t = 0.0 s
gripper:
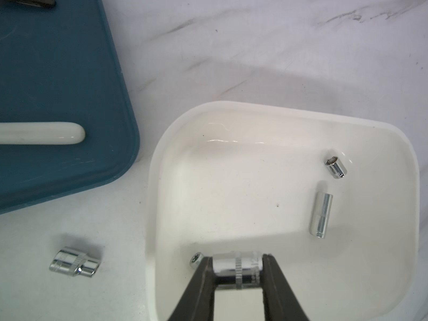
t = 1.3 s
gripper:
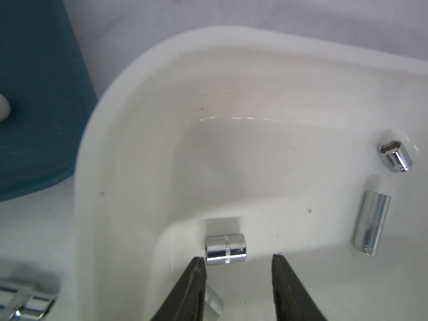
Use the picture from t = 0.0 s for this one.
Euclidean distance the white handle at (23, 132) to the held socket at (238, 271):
16.8 cm
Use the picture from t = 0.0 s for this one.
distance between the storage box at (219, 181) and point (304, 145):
10.4 cm
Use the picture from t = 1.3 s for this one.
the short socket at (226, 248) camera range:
12.0 cm
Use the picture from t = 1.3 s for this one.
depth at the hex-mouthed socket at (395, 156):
12.5 cm
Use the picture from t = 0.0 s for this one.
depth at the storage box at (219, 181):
17.7 cm
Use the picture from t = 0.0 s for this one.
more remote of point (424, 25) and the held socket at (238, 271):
Point (424, 25)
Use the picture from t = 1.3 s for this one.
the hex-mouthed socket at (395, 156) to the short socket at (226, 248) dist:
14.3 cm
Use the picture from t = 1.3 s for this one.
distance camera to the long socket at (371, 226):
13.3 cm
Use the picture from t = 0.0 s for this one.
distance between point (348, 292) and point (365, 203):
9.7 cm
